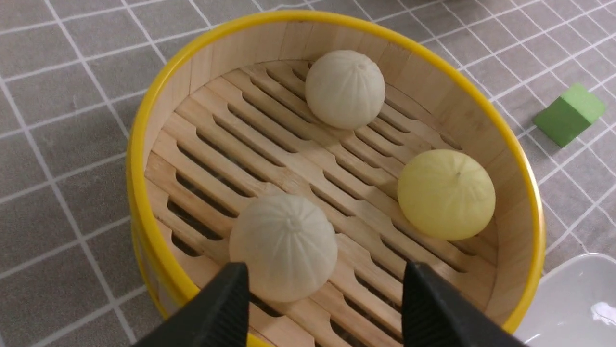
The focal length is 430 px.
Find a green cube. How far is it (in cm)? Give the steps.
Location: (574, 111)
Edge pixels: (546, 134), (593, 95)
Size in the image = √((593 − 546)² + (134 − 95)²) = 61 px
True size ≈ 4.8 cm
Distance from the camera = focal length × true size ÷ size in the image = 430 × 4.8 ÷ 61 = 33.8 cm
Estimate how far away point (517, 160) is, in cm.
25.2
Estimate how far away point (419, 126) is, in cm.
28.6
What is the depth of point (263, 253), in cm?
19.6
